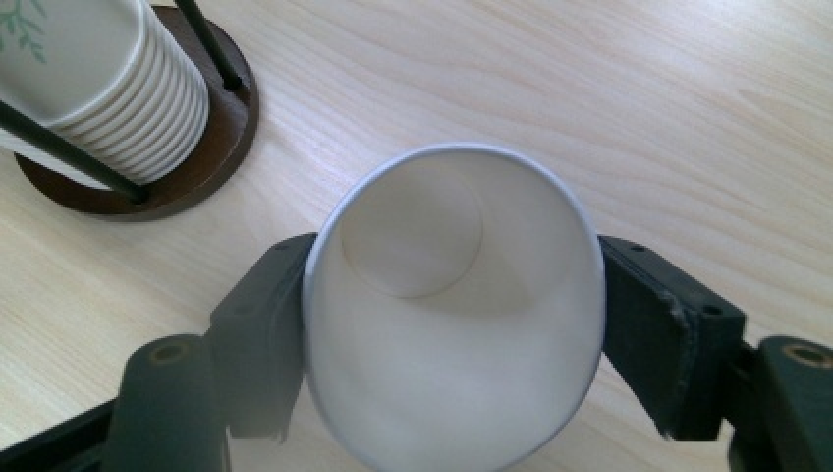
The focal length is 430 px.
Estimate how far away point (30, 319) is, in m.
0.18
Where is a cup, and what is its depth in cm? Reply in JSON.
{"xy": [454, 274], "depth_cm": 16.2}
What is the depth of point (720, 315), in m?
0.07
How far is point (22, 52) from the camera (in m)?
0.12
